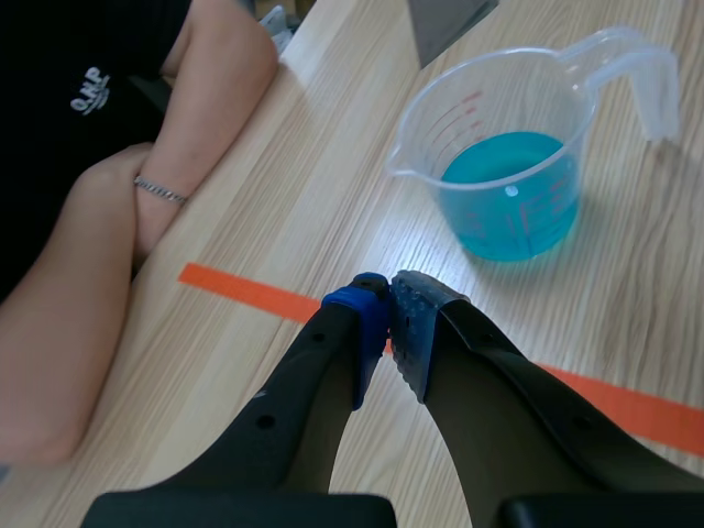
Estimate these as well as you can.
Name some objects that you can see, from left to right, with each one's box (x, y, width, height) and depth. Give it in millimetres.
1. silver chain bracelet: [134, 175, 53, 30], 430 mm
2. orange tape strip: [179, 263, 525, 194], 187 mm
3. clear plastic measuring cup: [386, 28, 293, 233], 266 mm

